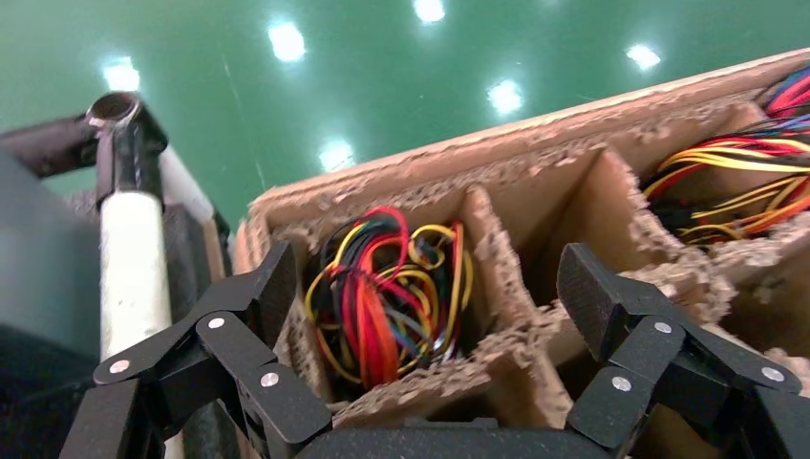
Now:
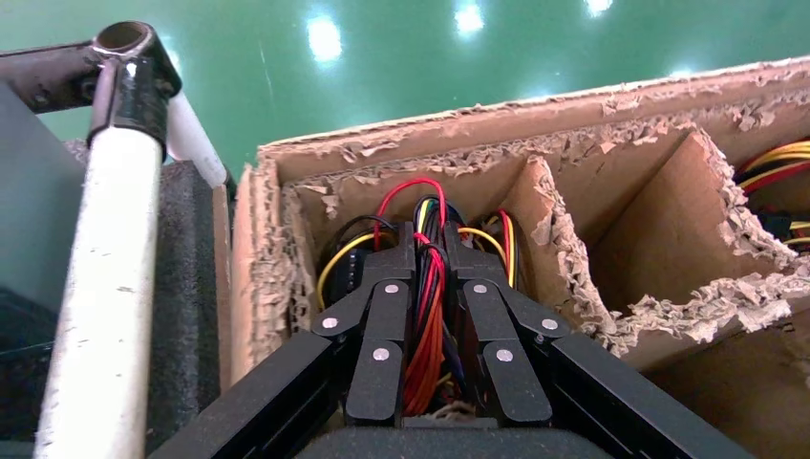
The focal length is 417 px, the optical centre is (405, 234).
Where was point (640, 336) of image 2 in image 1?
[562, 323]
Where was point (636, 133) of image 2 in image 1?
[558, 156]
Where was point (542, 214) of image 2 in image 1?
[480, 235]
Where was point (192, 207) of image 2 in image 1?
[188, 246]
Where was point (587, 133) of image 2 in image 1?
[518, 161]
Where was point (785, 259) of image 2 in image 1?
[674, 251]
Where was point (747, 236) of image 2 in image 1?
[648, 234]
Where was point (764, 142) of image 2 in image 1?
[668, 148]
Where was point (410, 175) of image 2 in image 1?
[375, 212]
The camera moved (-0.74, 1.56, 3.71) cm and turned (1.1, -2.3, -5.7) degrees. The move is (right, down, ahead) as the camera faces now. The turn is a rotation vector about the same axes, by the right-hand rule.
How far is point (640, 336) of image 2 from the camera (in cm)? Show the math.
In image 1: (562, 323)
Lens distortion: small
With the camera's turn undone = (562, 323) rotated by (-1.1, 2.3, 5.7) degrees = (572, 349)
Parallax in x = 572 - 640 = -68 px
Pixels from centre = 572 - 405 = 167 px
Depth = (focal length · move right - pixels from centre · move ahead) / parallax = (417 · (-0.74) - 167 · 3.71) / (-68) = (-308.58 - 619.57) / (-68) = -928.15 / (-68) = 13.6 cm
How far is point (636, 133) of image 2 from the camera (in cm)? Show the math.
In image 1: (558, 156)
Lens distortion: small
With the camera's turn undone = (558, 156) rotated by (-1.1, 2.3, 5.7) degrees = (583, 180)
Parallax in x = 583 - 636 = -53 px
Pixels from centre = 583 - 405 = 178 px
Depth = (focal length · move right - pixels from centre · move ahead) / parallax = (417 · (-0.74) - 178 · 3.71) / (-53) = (-308.58 - 660.38) / (-53) = -968.96 / (-53) = 18.3 cm
